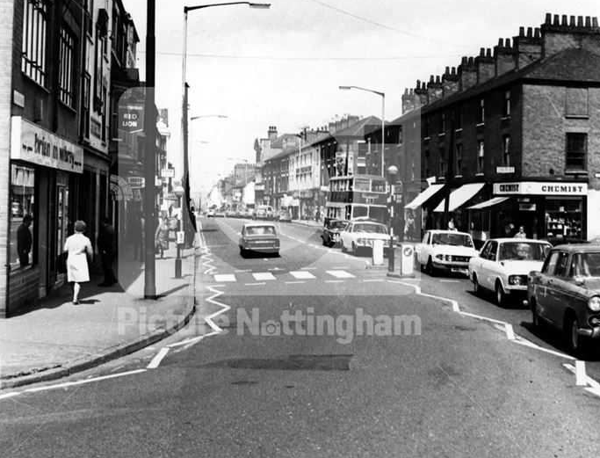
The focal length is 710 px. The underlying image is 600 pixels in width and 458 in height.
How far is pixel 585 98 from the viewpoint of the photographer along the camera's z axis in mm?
39362

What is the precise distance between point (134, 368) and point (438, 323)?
6.42 m

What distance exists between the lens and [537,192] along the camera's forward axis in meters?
39.0

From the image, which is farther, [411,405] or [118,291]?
[118,291]

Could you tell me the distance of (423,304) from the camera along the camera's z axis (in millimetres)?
16279

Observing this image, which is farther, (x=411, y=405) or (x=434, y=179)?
(x=434, y=179)

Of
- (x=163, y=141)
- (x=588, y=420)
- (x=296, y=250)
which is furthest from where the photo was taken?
(x=163, y=141)

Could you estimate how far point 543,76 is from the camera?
38.5 meters

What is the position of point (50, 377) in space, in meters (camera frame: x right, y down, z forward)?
(-3.03, 1.80, 8.54)

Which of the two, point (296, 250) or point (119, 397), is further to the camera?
point (296, 250)

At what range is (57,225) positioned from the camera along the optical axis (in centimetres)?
1752

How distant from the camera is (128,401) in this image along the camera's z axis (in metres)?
7.41

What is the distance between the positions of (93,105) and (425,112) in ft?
111

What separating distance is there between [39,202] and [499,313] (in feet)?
33.7

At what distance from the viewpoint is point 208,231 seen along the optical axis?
58.9m

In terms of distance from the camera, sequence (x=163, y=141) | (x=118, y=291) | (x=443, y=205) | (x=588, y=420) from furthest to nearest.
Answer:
(x=163, y=141) → (x=443, y=205) → (x=118, y=291) → (x=588, y=420)

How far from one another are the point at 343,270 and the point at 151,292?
35.7 ft

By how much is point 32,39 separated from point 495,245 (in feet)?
38.9

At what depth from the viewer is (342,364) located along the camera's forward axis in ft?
31.0

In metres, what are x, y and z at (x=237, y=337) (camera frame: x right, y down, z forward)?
(-1.05, 1.80, 11.86)

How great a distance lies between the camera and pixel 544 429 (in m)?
6.59

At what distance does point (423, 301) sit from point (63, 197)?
957 centimetres

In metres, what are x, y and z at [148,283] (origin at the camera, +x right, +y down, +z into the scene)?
(-3.36, 1.21, 15.65)
